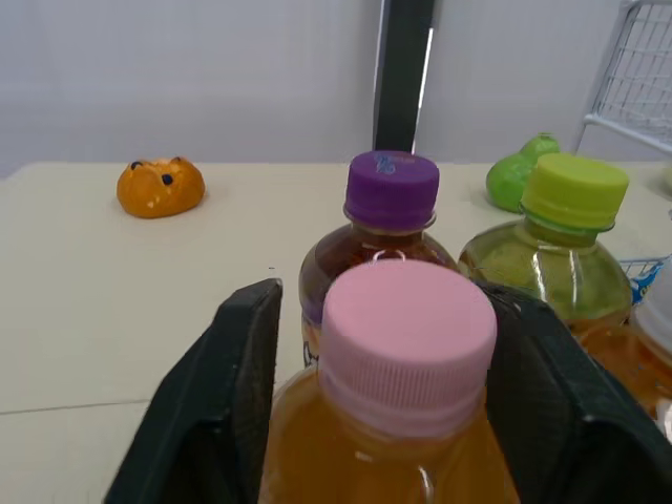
Which of the pink-capped bottle at 407,330 or point 374,247 is the shorter distance from the camera? -> pink-capped bottle at 407,330
distance from camera to point 421,314 in m? Leave out the unit. -> 0.068
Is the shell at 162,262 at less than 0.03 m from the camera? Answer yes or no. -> Shell not found.
